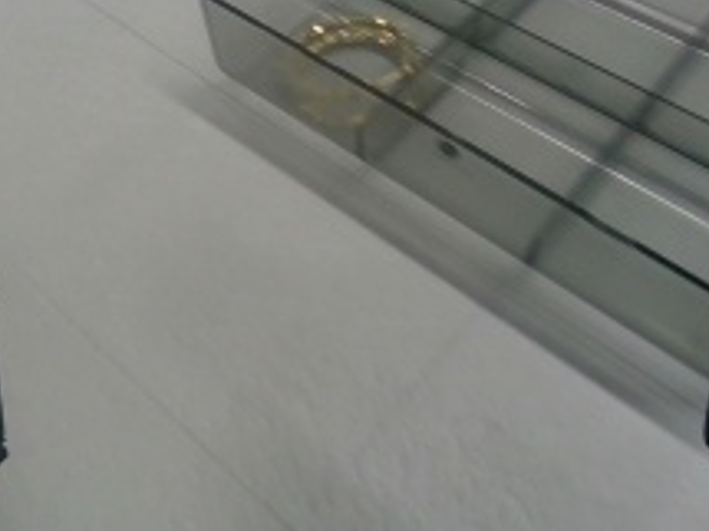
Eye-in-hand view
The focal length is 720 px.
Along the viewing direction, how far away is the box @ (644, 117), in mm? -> 231 mm
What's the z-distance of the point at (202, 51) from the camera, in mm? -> 257 mm
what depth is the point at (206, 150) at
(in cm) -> 23.5 cm
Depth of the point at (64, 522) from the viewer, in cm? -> 18.0 cm
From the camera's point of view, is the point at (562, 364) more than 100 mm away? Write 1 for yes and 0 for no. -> 1
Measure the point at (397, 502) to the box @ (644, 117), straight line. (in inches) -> 5.5 in
